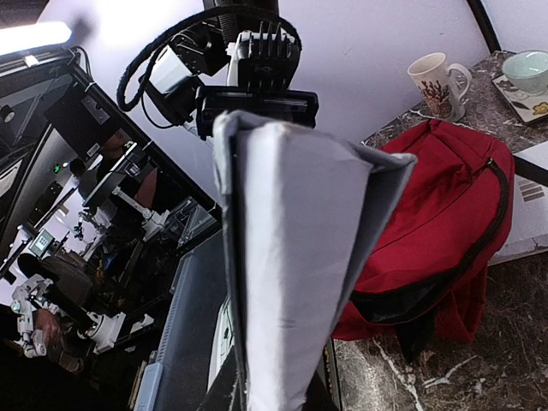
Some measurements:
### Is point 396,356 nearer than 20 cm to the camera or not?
yes

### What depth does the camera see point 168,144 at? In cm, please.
about 82 cm

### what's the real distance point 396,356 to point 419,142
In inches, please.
about 21 in

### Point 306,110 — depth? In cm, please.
about 24 cm

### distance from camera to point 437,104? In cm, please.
about 52 cm

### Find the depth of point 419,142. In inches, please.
about 20 in

